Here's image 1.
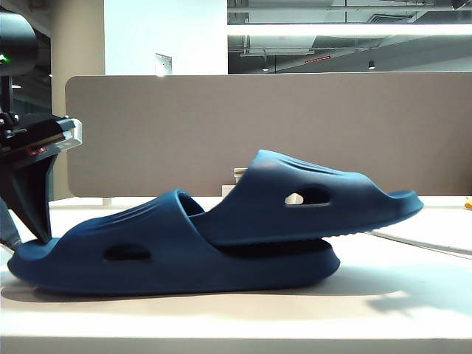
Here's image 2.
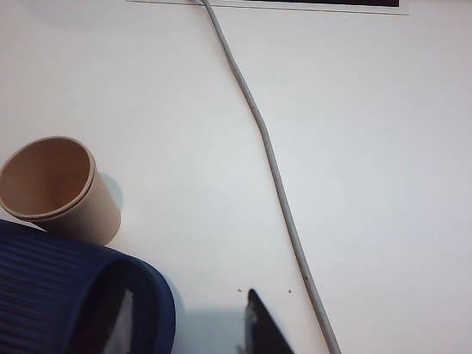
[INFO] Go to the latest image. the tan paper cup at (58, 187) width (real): 0.072 m
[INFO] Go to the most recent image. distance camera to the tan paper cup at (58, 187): 0.358 m
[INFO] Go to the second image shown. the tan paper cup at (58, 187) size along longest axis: 0.103 m
